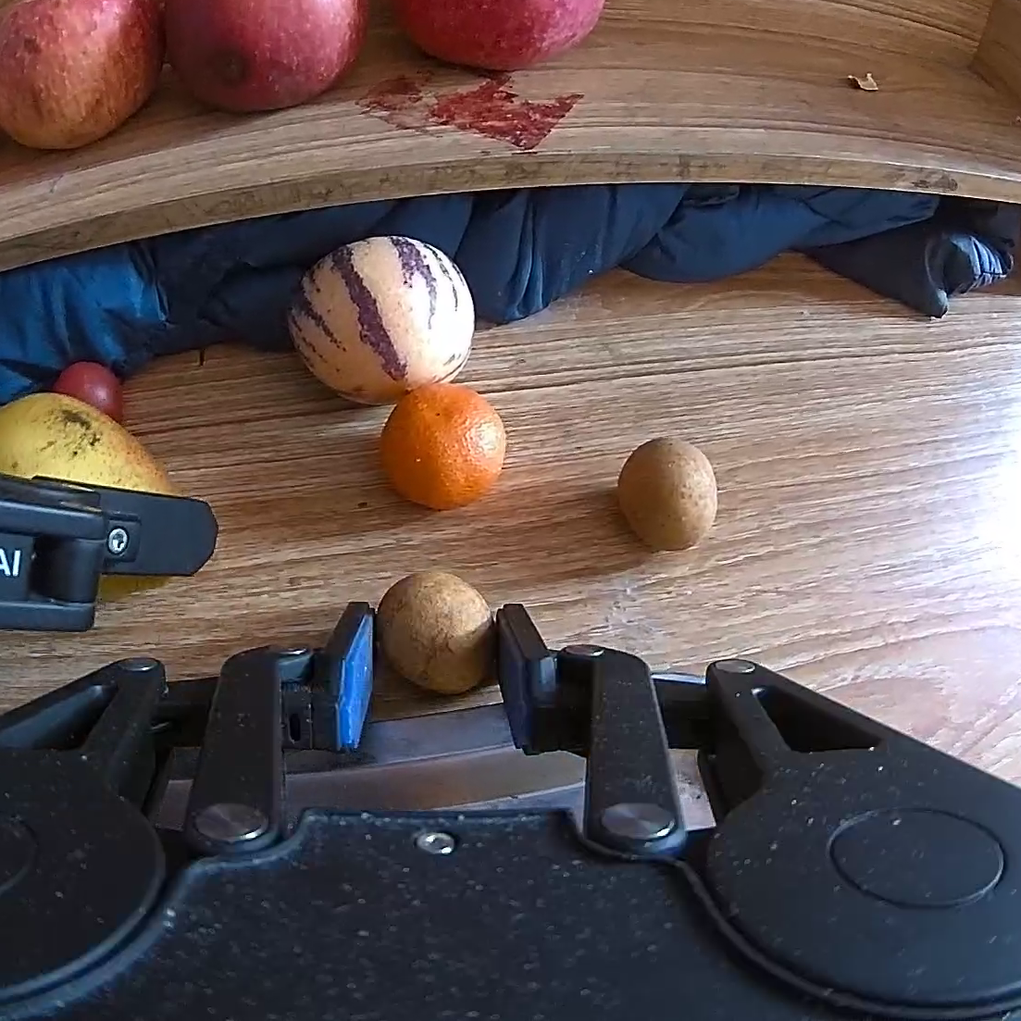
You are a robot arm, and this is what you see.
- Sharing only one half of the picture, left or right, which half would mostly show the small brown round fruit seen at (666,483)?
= right
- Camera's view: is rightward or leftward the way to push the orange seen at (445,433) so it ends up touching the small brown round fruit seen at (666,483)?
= rightward
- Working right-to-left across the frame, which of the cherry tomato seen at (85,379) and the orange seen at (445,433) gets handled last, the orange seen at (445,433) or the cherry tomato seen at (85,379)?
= the cherry tomato
